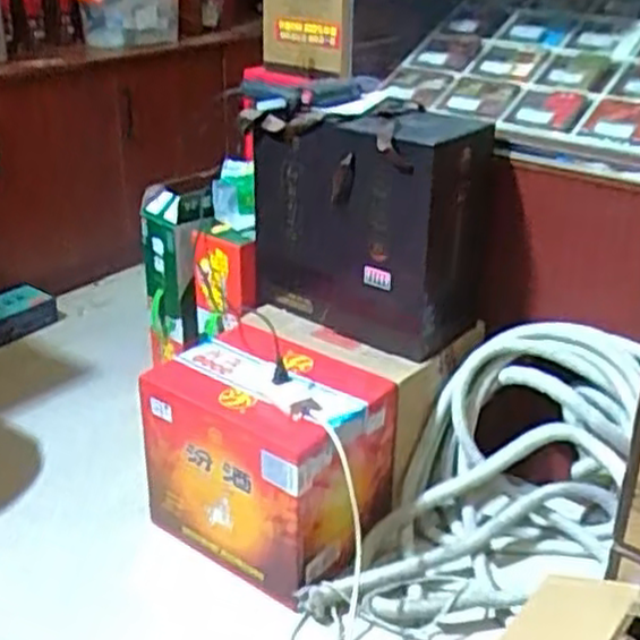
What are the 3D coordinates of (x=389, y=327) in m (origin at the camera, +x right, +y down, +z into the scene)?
(0.114, 0.013, 1.380)

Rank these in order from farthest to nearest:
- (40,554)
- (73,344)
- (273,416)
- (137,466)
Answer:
(73,344) → (137,466) → (40,554) → (273,416)

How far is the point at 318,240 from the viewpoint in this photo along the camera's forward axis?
1.367 meters

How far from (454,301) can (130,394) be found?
0.682 meters

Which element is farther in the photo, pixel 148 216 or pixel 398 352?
pixel 148 216

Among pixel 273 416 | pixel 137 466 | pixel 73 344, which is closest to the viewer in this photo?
pixel 273 416

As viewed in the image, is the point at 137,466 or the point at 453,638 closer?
the point at 453,638

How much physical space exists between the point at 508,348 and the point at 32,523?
32.67 inches

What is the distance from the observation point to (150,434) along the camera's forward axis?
132.7 centimetres

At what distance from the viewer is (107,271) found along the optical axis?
2.196 metres

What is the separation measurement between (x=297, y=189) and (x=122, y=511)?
0.609 metres

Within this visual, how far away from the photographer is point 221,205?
4.891ft

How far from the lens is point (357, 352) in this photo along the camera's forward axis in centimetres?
135.6

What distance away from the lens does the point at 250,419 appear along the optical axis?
3.877 feet

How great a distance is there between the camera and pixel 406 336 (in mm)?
1372

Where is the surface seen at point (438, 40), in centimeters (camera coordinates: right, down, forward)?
(21.3, -50.1, 150.1)

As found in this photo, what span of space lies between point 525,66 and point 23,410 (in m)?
1.131

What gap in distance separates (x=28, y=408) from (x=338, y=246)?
74.9cm

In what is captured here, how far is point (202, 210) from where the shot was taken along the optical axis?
1.505 m

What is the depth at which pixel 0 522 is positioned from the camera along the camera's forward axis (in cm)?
139.0

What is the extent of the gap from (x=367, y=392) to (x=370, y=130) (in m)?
0.394

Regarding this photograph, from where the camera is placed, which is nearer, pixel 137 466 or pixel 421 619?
pixel 421 619

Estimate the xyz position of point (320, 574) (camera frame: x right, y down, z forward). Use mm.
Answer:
(0, 367, 1209)
